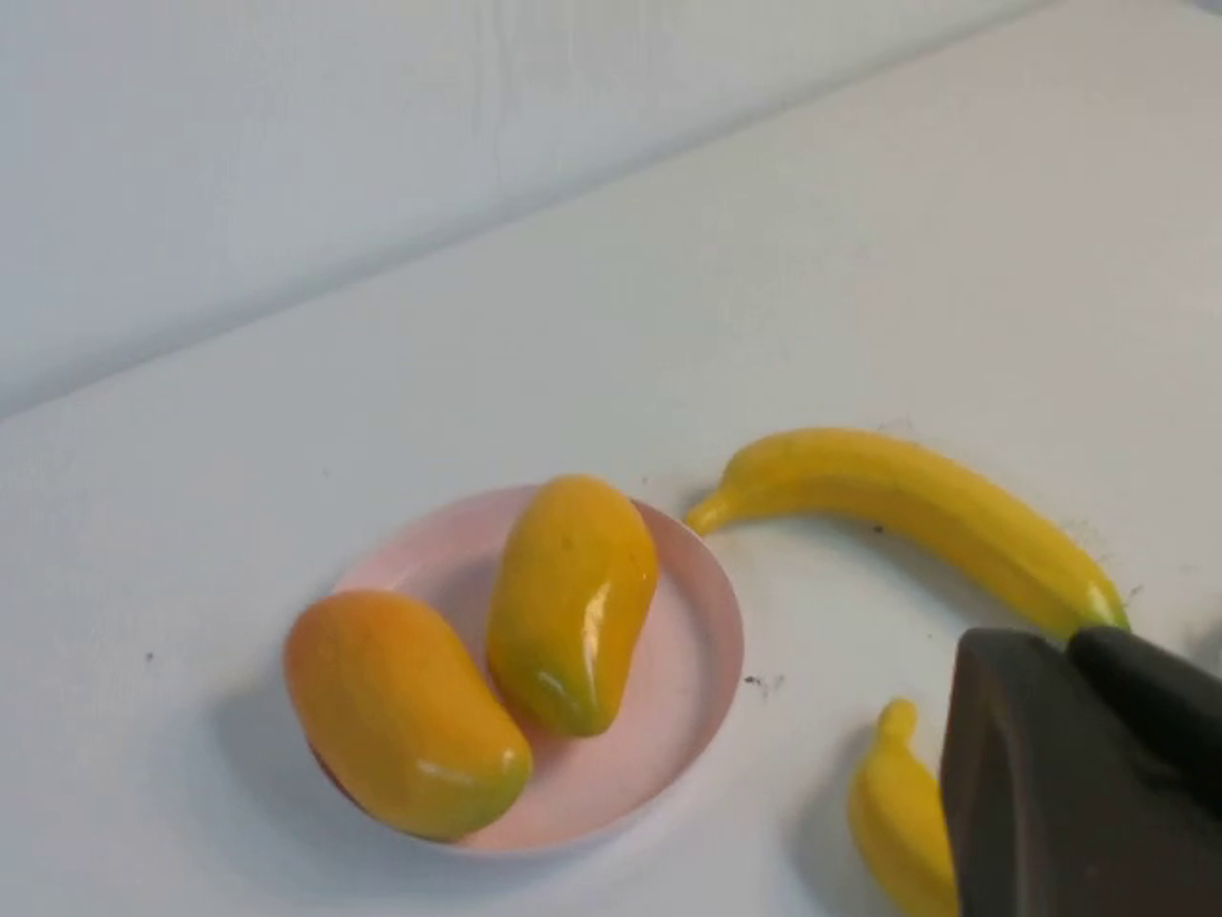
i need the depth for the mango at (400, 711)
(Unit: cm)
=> 40.8
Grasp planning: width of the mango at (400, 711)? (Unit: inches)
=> 2.5
